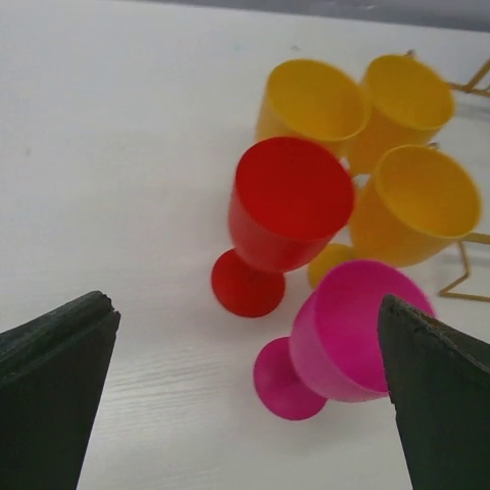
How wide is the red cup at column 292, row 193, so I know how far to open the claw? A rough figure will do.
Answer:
About 7 cm across.
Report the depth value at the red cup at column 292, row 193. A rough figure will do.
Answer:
Around 33 cm.
